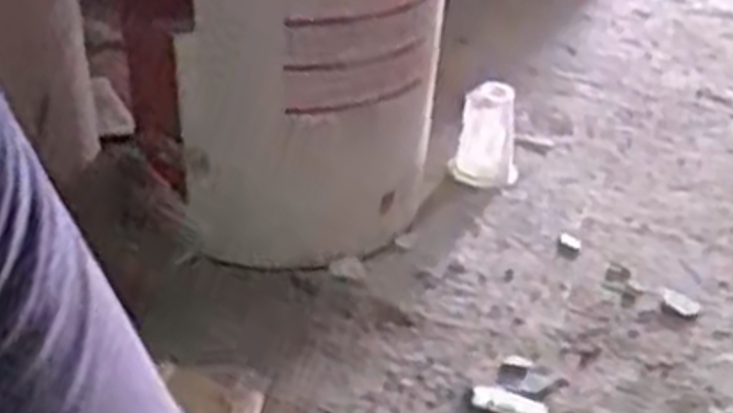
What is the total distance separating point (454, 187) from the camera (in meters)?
1.284

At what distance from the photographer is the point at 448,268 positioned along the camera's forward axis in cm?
113.8

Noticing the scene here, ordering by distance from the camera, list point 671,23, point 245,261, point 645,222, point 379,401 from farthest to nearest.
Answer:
point 671,23 > point 645,222 > point 245,261 > point 379,401

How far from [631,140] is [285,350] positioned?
0.551 meters

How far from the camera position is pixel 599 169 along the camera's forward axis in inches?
52.55

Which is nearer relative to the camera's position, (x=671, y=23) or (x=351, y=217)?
(x=351, y=217)

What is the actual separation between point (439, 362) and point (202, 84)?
0.993 feet

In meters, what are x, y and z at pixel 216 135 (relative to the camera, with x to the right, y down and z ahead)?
(-0.125, -0.059, 1.048)

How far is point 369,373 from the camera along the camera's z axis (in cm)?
99.8

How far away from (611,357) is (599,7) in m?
0.746

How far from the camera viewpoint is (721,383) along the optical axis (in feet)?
3.291

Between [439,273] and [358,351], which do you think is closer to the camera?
[358,351]

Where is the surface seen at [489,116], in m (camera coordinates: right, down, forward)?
(0.125, -0.092, 1.245)

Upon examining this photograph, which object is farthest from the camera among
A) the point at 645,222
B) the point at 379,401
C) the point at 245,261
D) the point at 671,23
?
the point at 671,23

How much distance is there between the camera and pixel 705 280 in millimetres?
1147

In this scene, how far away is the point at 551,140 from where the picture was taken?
1.372 m

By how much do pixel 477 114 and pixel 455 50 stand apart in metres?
0.417

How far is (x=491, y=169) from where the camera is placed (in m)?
1.245

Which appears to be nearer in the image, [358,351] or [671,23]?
[358,351]

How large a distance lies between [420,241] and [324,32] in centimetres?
25.6

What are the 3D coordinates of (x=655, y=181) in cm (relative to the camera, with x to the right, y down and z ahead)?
(31.4, -2.8, 130.9)

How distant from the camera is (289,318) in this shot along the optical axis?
3.453 ft

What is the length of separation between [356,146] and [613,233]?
0.964 ft
